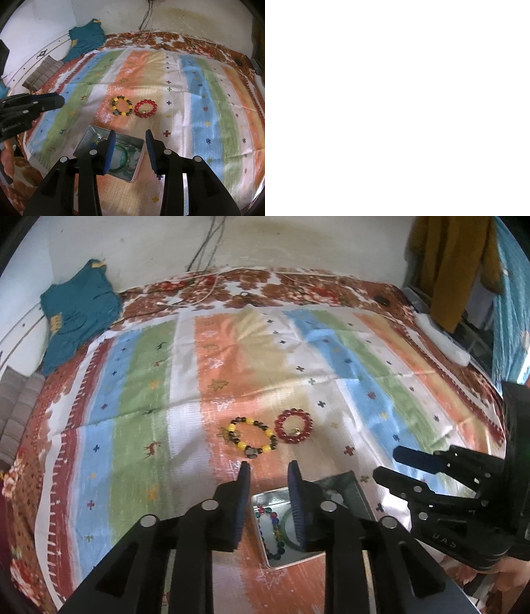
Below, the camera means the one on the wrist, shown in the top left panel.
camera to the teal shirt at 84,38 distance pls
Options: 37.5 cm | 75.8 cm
75.8 cm

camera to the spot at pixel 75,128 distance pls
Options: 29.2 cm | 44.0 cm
29.2 cm

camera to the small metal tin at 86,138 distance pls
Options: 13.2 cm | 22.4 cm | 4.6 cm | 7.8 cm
22.4 cm

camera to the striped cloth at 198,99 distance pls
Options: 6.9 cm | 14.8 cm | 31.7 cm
31.7 cm

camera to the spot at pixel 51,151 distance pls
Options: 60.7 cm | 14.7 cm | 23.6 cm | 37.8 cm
23.6 cm

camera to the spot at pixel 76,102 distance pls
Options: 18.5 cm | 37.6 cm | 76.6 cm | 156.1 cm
37.6 cm

